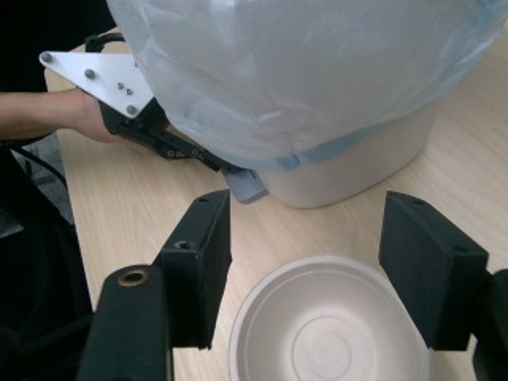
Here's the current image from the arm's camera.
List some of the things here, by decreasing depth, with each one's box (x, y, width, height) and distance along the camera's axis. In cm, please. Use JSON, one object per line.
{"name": "white paper bowl", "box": [229, 256, 201, 125], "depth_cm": 28.1}
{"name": "white trash bin", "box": [257, 103, 180, 105], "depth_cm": 28.1}

